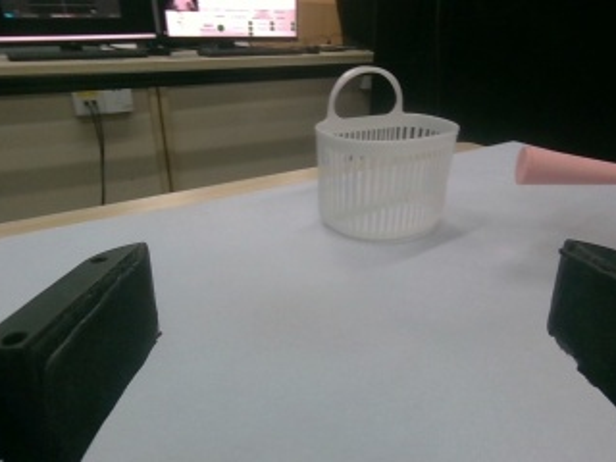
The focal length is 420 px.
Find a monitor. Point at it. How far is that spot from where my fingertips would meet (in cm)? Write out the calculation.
Where the fingertips would meet: at (346, 258), depth ≈ 11.4 cm
Monitor: at (201, 22), depth ≈ 167.2 cm
Forward = object depth - fingertip depth = 167.2 - 11.4 = 155.8 cm
Right of the fingertips ≈ -45.2 cm
Down from the fingertips ≈ -84.9 cm
Total distance = sqrt(forward^2 + right^2 + down^2) = sqrt(155.8^2 + (-45.2)^2 + (-84.9)^2) = 183.1 cm
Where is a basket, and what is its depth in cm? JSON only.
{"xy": [385, 153], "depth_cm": 33.4}
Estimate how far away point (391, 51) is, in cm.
143.3
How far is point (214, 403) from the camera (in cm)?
21.8
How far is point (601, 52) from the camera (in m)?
1.030
